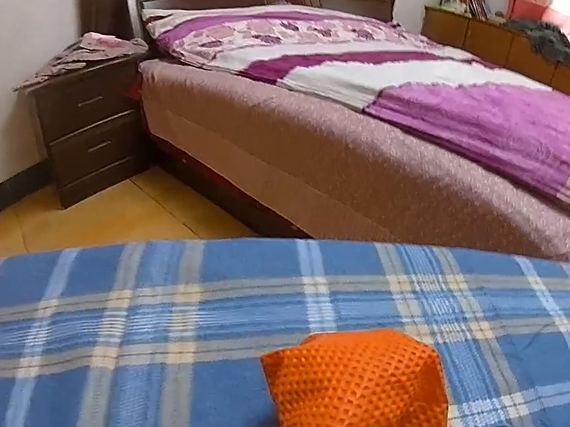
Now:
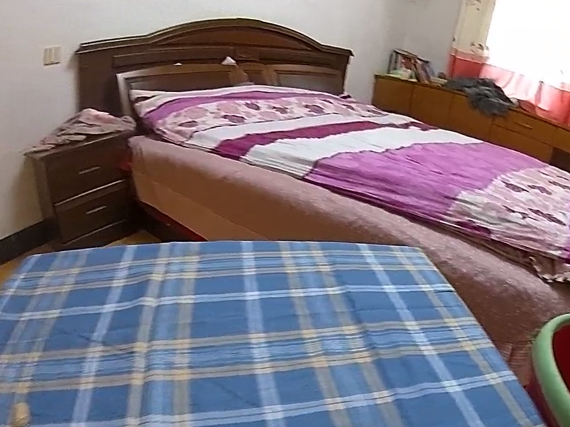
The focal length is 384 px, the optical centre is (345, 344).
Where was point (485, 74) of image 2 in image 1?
[548, 18]
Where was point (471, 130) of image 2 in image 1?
[534, 75]
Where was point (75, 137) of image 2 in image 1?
[74, 65]
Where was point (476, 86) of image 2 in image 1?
[539, 29]
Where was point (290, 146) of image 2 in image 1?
[342, 71]
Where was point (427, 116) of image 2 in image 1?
[484, 54]
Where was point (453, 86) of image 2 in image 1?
[514, 26]
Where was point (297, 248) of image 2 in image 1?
[416, 268]
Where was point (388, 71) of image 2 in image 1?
[440, 3]
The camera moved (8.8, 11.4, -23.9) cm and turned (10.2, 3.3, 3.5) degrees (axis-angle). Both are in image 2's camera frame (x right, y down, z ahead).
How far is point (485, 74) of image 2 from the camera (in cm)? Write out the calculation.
Match in image 1: (548, 18)
Lens distortion: too large to triangulate
Estimated depth ≈ 260.1 cm
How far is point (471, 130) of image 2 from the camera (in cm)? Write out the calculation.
Match in image 1: (534, 75)
Lens distortion: too large to triangulate
Estimated depth ≈ 267.4 cm
